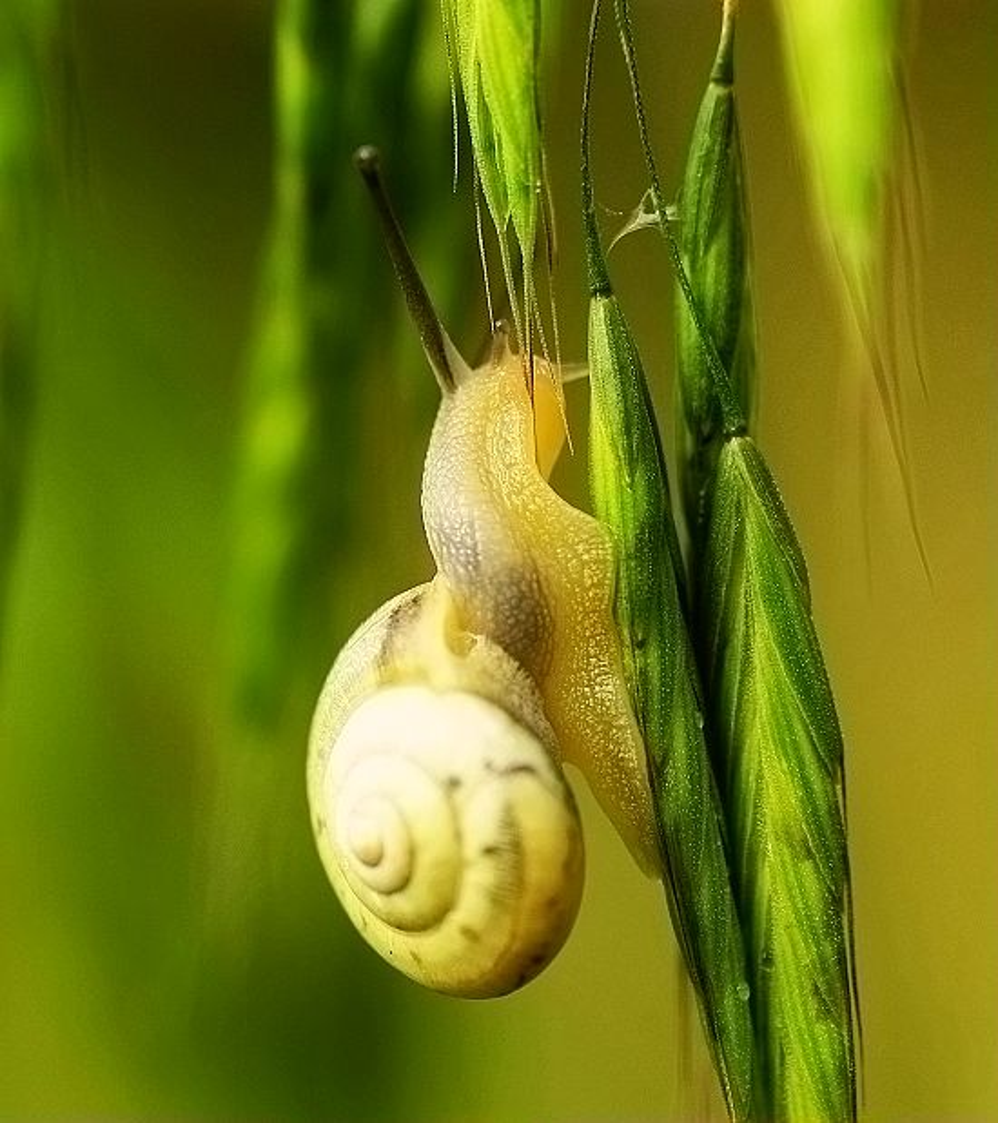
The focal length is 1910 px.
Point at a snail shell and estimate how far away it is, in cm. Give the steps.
Location: (443, 808)
Edges: (385, 608), (498, 993)
Size in pixels = √((498 - 385)² + (993 - 608)²) = 401 px
Physical size ≈ 1.1 cm
Depth = focal length × physical size / size in pixels = 1910 × 1.1 / 401 = 5.2 cm
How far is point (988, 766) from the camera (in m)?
0.058
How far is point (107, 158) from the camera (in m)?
0.065
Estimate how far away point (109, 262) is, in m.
0.067
